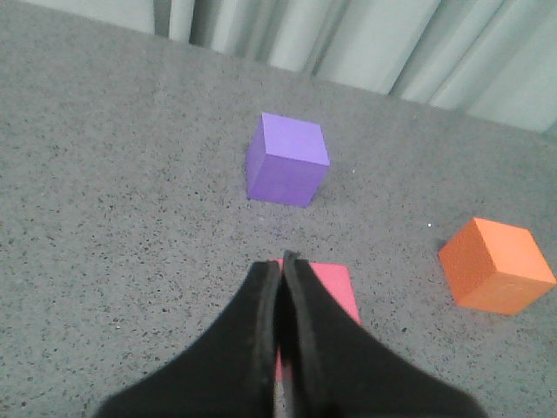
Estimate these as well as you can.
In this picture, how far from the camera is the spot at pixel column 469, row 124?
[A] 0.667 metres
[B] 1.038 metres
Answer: [A] 0.667 metres
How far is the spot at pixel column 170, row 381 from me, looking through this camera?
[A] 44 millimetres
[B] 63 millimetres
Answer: [B] 63 millimetres
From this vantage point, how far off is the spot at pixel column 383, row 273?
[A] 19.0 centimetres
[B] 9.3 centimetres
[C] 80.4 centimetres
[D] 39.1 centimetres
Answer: [D] 39.1 centimetres
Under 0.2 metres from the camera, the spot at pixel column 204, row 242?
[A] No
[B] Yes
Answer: [A] No
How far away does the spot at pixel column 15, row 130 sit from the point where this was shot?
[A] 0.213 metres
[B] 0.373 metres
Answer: [B] 0.373 metres
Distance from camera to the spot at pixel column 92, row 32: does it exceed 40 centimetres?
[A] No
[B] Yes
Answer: [B] Yes
